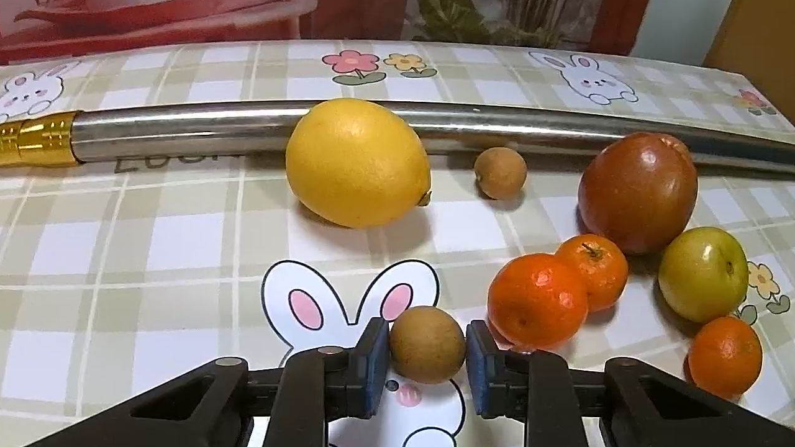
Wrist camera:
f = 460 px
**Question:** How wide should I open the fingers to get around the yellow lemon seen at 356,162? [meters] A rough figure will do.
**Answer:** Something like 0.06 meters.

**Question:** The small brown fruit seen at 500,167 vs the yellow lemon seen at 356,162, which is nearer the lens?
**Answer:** I'd say the yellow lemon.

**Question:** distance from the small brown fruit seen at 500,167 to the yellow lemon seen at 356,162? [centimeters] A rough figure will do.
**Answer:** roughly 8 centimeters

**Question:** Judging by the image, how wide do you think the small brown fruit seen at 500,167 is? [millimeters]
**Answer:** I'd put it at 26 millimeters.

